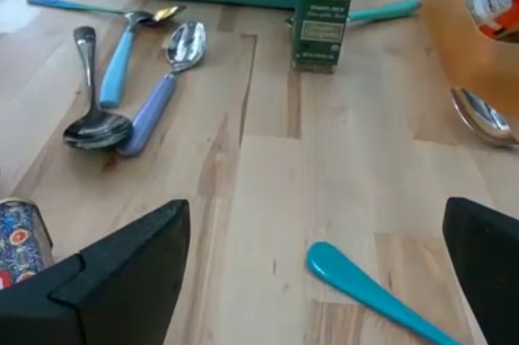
- What is the forward (approach-axis) distance from the jaw tips to the blue handle at column 383, row 294? Report lengths in centimetres.
- I'd say 8.9 cm.
- In the wrist camera image, does the gripper need to move up or down to point straight at the blue handle at column 383, row 294?
- Down in the wrist-cam view.
- Which direction, left or right, aligns the end effector with the blue handle at column 383, row 294?
- Right, that's it.
